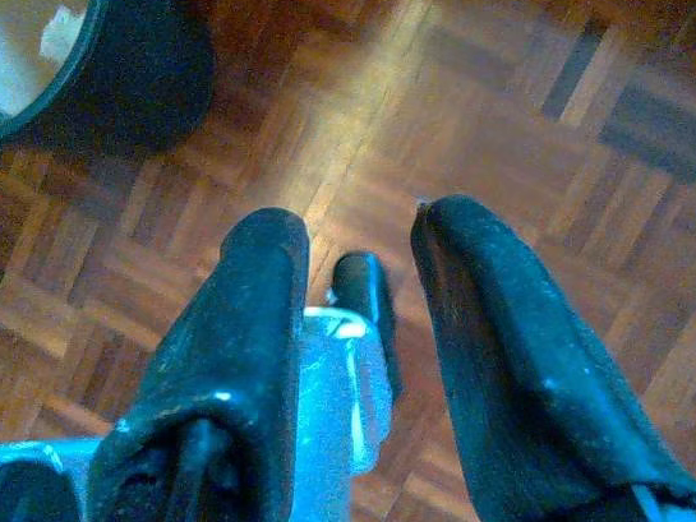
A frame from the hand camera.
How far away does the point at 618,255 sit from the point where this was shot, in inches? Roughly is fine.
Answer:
Around 25 inches
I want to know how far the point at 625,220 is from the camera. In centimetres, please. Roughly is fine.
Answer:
Around 63 centimetres
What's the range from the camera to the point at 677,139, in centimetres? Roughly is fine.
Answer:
Around 62 centimetres
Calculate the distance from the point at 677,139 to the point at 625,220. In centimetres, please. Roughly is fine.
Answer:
Around 12 centimetres
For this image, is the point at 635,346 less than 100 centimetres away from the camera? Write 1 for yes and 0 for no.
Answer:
1
